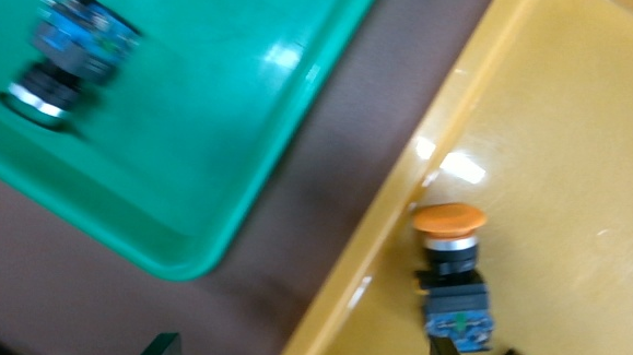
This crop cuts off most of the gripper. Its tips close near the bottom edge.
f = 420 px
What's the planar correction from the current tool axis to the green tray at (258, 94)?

left: 3.5 centimeters, up: 10.7 centimeters

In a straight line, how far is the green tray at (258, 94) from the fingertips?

14.9 centimeters

